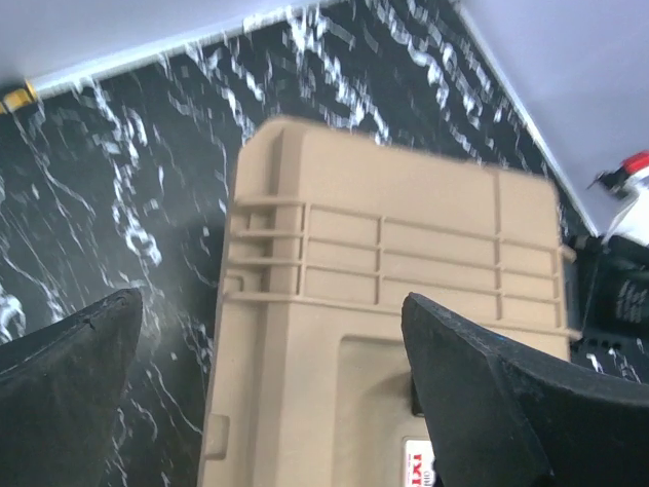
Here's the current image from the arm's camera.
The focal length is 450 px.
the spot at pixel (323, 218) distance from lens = 0.256 m
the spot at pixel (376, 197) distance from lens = 0.272 m
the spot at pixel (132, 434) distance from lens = 0.377 m
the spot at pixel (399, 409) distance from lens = 0.247 m
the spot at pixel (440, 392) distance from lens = 0.118 m
